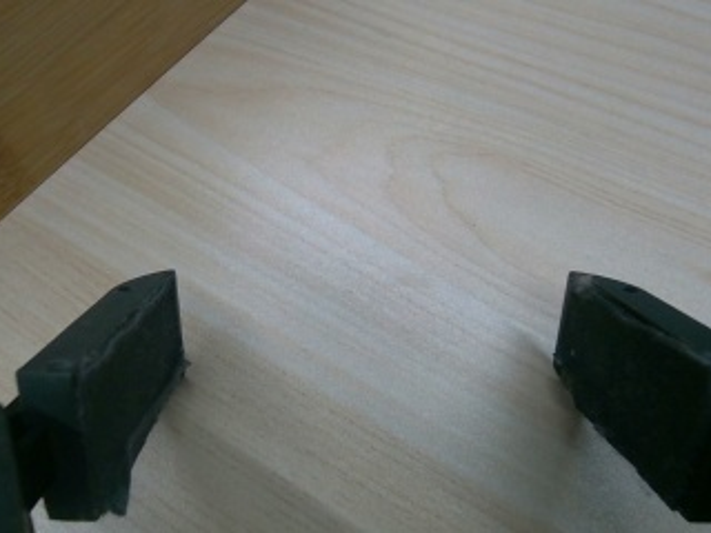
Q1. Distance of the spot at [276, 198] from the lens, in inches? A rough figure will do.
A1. 5 inches

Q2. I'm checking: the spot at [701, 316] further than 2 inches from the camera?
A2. Yes

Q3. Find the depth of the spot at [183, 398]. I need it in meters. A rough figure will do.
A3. 0.10 meters

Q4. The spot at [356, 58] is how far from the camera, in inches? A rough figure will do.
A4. 6 inches

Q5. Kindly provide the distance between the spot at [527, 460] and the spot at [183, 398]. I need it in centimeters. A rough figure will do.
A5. 7 centimeters

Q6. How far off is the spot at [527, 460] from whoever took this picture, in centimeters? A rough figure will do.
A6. 9 centimeters

